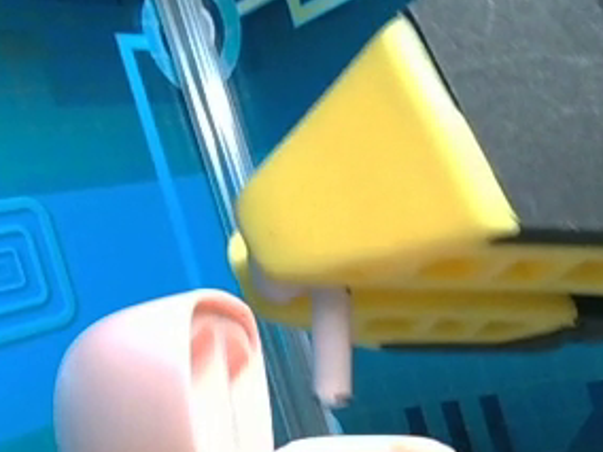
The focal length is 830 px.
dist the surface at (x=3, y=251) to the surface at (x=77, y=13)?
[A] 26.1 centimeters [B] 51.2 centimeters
A
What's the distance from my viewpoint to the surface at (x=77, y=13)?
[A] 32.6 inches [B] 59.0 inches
A
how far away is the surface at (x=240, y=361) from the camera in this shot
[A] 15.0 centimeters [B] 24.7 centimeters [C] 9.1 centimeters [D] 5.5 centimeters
C
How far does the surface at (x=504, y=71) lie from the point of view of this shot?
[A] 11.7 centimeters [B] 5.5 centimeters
A
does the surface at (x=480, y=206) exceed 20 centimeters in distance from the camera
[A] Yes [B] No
B
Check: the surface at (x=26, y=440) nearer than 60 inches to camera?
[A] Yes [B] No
A
